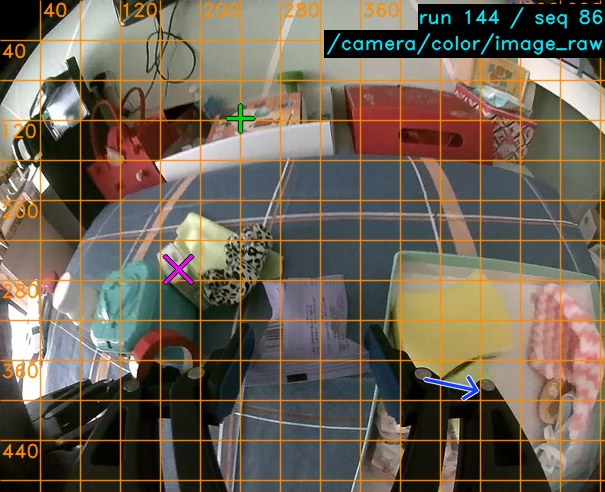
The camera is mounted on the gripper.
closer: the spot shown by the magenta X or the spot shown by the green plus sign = spot shown by the magenta X
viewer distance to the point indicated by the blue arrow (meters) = 0.061
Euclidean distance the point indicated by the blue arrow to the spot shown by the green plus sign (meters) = 0.606
